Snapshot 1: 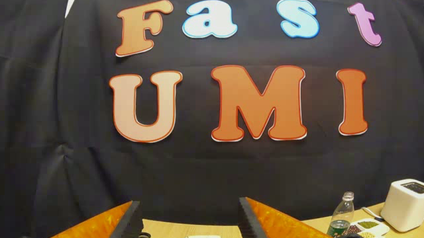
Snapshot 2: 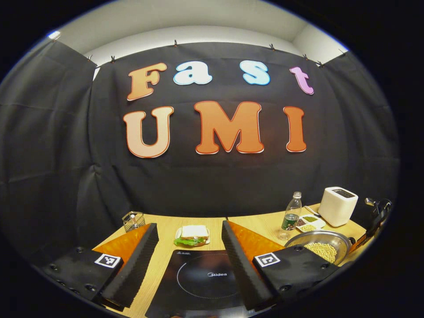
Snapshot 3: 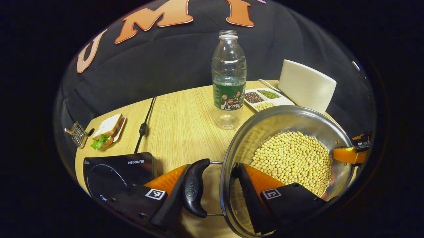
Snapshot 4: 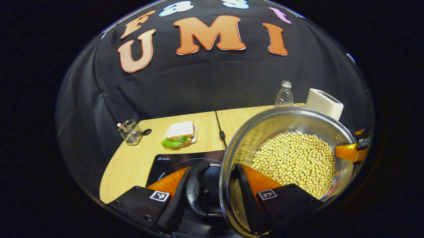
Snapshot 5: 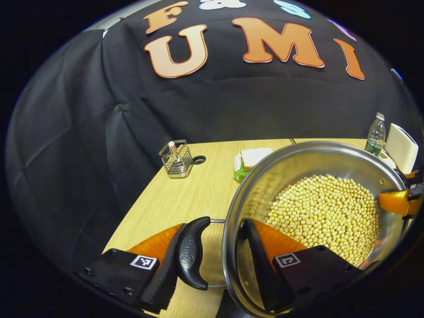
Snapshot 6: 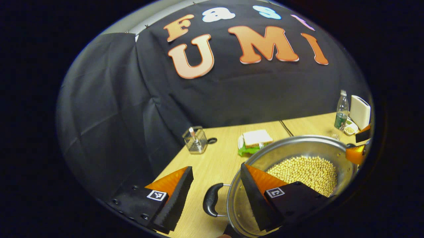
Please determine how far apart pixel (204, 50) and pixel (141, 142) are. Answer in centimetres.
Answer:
73.1 centimetres
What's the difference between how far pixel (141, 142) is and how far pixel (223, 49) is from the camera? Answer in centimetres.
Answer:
8.1 centimetres
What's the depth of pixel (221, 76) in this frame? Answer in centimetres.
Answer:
53.6 centimetres
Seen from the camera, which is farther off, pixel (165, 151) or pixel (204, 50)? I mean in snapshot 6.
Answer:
Pixel (165, 151)
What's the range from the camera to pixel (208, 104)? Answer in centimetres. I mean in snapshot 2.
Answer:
69.1 centimetres
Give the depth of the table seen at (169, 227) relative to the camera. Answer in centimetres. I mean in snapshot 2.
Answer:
54.3 centimetres
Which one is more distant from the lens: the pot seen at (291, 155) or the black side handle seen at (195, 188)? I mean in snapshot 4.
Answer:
The pot
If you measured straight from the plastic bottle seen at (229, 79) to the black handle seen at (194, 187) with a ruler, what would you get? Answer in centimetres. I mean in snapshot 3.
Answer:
17.5 centimetres
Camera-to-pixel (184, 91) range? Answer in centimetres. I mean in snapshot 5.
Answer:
53.6 centimetres
